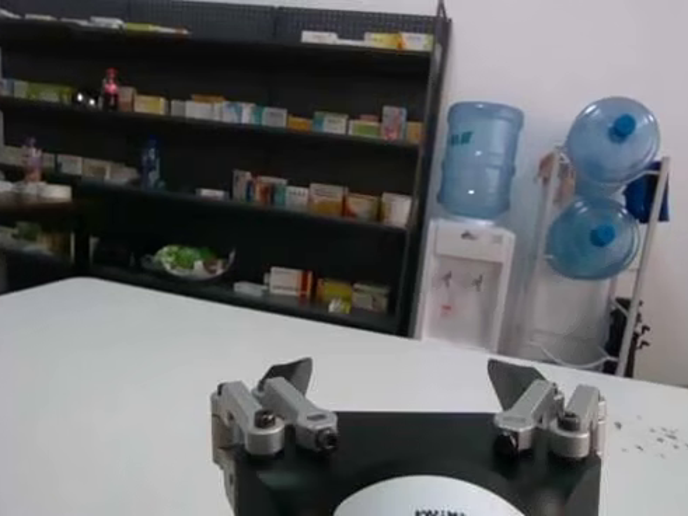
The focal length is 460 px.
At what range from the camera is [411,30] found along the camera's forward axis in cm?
182.4

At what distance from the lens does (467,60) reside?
1.820 meters

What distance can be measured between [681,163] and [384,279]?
4.162 ft

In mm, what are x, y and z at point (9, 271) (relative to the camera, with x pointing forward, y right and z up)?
(2580, -1783, -72)

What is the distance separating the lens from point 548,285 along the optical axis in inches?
73.63

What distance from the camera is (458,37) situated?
1813mm

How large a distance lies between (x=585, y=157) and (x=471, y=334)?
2.330ft

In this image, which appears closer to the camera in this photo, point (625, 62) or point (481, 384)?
point (481, 384)

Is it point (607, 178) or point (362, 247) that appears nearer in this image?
point (607, 178)

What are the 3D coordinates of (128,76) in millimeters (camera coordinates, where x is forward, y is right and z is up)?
(2223, -1004, 849)

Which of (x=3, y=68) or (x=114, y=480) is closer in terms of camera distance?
(x=114, y=480)

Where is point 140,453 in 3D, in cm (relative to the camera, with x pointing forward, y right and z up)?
(38.8, -16.6, -16.1)

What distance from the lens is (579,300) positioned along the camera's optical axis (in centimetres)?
184.4

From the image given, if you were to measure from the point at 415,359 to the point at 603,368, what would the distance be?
4.972ft

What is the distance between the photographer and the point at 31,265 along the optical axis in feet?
8.322

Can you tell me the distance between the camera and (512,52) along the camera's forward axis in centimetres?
176.9

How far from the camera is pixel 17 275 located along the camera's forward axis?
2.572 meters

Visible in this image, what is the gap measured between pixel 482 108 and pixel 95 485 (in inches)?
59.43

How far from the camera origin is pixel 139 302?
2.485 ft

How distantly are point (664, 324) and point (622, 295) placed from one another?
0.220 metres

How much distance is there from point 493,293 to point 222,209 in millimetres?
1300

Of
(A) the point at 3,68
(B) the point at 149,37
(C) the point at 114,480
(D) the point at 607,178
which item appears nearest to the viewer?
(C) the point at 114,480

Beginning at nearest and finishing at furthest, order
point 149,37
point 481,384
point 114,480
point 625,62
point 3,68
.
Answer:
point 114,480 → point 481,384 → point 625,62 → point 149,37 → point 3,68
